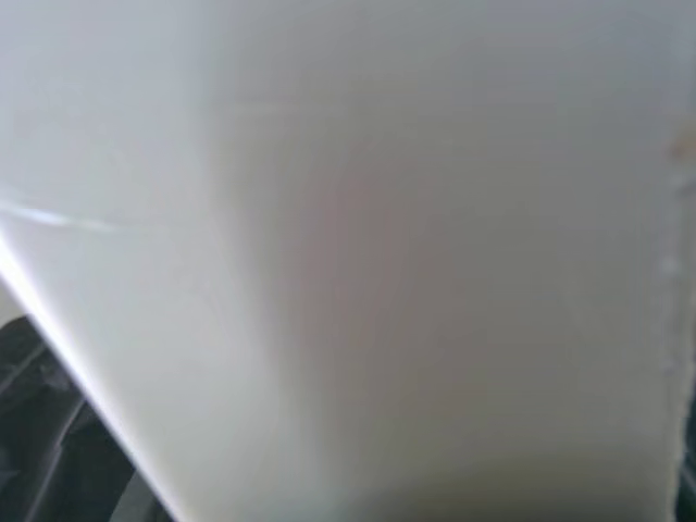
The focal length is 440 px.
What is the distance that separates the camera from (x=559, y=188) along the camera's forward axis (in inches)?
4.18

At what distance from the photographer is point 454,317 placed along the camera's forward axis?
0.382ft

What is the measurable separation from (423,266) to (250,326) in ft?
0.162

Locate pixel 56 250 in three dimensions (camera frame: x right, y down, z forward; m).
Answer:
(-0.079, -0.002, 0.117)

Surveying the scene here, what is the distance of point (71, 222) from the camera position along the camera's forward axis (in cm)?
11.3

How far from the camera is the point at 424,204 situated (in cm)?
10.7

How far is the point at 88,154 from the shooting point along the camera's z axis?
0.351ft

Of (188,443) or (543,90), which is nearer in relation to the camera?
(543,90)

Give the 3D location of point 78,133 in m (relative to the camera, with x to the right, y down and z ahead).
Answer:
(-0.066, -0.031, 0.106)

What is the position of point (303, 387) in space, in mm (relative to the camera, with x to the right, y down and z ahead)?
(-14, 37, 126)

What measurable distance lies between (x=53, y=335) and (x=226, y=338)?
5.2cm

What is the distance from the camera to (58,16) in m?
0.099

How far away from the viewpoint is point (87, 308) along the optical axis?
4.78 inches

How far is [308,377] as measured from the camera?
0.125m

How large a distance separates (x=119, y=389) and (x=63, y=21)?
0.098m

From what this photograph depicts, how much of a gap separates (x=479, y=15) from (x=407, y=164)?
0.035m

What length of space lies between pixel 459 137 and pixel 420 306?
43 mm

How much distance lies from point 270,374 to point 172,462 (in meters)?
0.048

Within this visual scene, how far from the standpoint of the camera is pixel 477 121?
101mm
